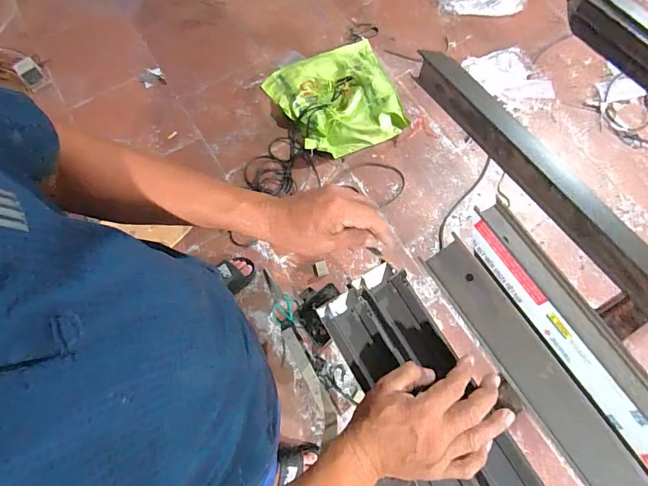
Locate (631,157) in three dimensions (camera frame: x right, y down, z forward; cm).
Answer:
(116.7, -32.3, 151.0)

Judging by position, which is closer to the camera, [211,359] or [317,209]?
[211,359]

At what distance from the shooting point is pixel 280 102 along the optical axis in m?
1.536

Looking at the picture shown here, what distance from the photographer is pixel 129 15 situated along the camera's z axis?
1785mm

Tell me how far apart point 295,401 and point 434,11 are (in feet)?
5.598

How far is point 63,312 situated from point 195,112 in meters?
1.499

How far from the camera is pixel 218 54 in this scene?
5.695 ft

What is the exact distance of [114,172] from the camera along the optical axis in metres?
0.400

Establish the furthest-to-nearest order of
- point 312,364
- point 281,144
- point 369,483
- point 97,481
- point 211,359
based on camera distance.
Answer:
point 281,144 > point 312,364 > point 369,483 > point 211,359 > point 97,481

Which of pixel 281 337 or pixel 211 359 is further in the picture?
pixel 281 337

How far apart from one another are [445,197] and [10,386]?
4.706 feet

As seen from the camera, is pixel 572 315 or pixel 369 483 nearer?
pixel 369 483

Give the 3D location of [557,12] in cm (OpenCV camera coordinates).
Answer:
(99.8, -98.4, 169.9)

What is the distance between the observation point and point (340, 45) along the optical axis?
1708mm

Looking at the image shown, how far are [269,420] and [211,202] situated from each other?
29.3 centimetres

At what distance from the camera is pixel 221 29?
5.775ft

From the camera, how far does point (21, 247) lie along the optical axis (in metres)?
0.242

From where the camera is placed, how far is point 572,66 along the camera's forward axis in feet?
5.323

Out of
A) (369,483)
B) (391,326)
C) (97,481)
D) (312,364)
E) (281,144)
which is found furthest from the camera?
(281,144)

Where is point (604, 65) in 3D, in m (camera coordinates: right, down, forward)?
(1.131, -0.716, 1.603)

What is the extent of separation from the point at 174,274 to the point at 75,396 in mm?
149

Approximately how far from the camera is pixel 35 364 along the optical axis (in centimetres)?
22.1

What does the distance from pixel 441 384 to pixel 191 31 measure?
6.111 ft
